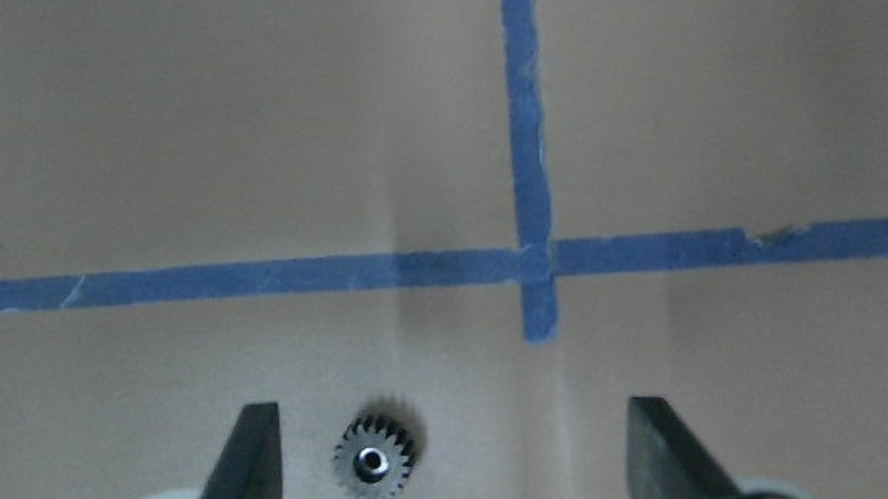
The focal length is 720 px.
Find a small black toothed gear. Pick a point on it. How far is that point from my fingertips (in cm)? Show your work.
Where the fingertips would meet: pixel (450, 431), depth ≈ 16.0 cm
Small black toothed gear: pixel (375, 448), depth ≈ 20.7 cm
Ahead = object depth − fingertip depth = 20.7 − 16.0 = 4.7 cm
Right of the fingertips ≈ -1.8 cm
Down from the fingertips ≈ 2.2 cm
Total distance = √(ahead² + right² + down²) = √(4.7² + (-1.8)² + 2.2²) = 5.5 cm
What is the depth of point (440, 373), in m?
0.207
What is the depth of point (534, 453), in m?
0.204
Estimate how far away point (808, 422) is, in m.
0.194
